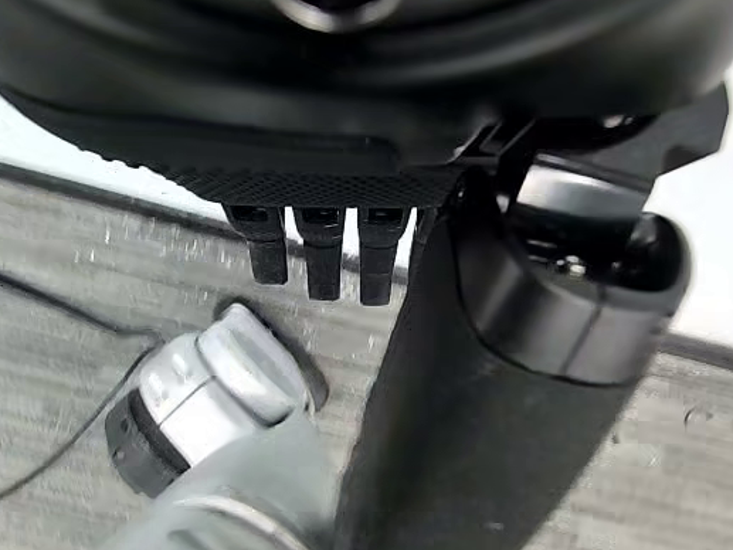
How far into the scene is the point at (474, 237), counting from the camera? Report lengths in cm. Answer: Depth: 6.2 centimeters.
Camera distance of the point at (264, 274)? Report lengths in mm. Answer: Around 166 millimeters.
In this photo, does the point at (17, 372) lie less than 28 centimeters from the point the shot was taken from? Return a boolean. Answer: false
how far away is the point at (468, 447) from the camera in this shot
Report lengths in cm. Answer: It's 7.1 centimeters away.
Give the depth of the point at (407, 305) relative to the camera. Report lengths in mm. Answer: It's roughly 77 millimeters from the lens.
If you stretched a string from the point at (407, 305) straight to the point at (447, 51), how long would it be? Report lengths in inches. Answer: They're about 1.7 inches apart.
